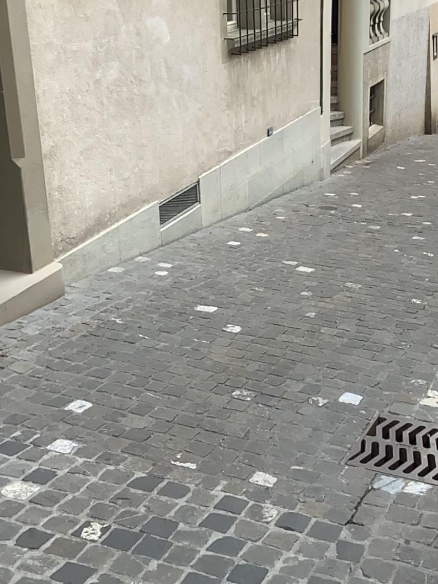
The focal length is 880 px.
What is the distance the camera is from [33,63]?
16.1 ft

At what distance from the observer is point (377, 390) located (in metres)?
4.00

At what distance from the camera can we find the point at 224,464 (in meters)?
3.29

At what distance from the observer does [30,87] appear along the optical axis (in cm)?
480

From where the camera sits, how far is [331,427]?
11.9ft

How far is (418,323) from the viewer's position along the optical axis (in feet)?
15.8

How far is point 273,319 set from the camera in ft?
15.9

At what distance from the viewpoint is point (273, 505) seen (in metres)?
3.01

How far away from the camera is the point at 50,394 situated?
12.6 ft

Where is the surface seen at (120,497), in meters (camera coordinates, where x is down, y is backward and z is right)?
(0.68, -3.03, -0.32)
